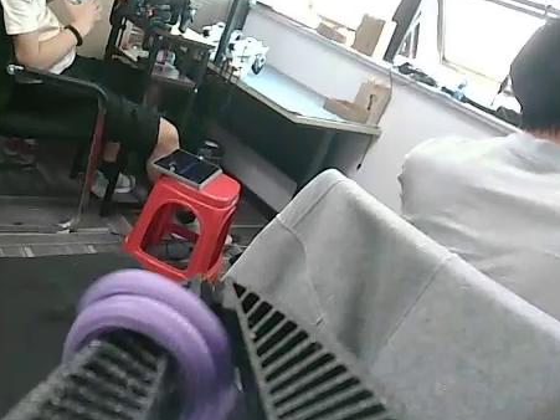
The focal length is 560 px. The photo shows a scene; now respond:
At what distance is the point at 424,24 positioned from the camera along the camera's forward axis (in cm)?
265.2

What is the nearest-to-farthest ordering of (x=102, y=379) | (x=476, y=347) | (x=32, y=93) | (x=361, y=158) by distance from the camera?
(x=102, y=379) < (x=476, y=347) < (x=32, y=93) < (x=361, y=158)

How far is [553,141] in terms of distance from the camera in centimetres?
84.2

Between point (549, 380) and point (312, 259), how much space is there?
0.904 feet

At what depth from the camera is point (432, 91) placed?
8.426 feet

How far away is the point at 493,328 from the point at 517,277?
237 mm

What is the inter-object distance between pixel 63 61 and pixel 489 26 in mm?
1744

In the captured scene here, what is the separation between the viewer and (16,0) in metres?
1.56

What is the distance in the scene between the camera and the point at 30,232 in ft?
6.21

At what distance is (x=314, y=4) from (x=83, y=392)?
3.25 m

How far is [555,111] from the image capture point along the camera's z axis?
0.83 metres

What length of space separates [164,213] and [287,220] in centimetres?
131.0

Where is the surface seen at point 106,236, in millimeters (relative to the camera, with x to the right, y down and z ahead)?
(-644, 99, 2050)

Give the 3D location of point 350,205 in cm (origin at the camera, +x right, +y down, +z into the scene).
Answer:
(8.3, -0.5, 66.7)

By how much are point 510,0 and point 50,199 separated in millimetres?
2023

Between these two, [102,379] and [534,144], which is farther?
[534,144]

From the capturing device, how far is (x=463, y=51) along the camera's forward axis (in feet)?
8.21

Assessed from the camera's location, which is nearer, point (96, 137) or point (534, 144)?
point (534, 144)

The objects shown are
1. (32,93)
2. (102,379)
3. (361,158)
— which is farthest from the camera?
(361,158)

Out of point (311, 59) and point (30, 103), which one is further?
point (311, 59)

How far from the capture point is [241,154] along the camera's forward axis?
2996 mm

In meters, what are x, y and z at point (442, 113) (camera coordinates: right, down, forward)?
(0.725, -0.431, 2.539)

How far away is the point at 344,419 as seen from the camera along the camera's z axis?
8.8 centimetres
